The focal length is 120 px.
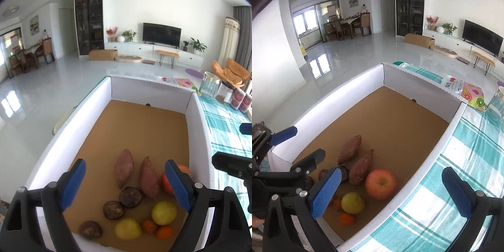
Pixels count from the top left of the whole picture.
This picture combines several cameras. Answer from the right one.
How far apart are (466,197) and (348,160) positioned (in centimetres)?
25.8

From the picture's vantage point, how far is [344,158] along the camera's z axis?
26.8 centimetres

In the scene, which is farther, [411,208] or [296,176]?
[411,208]

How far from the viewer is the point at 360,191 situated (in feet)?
0.806

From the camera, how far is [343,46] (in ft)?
8.570

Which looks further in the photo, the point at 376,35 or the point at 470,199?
the point at 376,35

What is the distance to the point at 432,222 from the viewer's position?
18.4 cm

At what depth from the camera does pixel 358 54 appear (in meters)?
2.078

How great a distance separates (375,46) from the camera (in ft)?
7.365

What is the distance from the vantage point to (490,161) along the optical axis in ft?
0.762

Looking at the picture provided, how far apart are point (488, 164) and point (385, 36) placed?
373.7cm

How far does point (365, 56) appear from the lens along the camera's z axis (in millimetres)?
1958

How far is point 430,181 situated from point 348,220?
8.38 inches

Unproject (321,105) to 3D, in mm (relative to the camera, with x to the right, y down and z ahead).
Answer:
(-156, -57, 301)

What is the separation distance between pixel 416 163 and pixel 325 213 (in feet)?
0.875

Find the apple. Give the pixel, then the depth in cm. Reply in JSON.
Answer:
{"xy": [381, 183], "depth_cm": 20.1}

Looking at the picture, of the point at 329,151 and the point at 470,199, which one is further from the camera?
the point at 329,151

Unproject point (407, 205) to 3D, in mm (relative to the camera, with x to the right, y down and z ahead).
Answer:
(61, 179, 219)
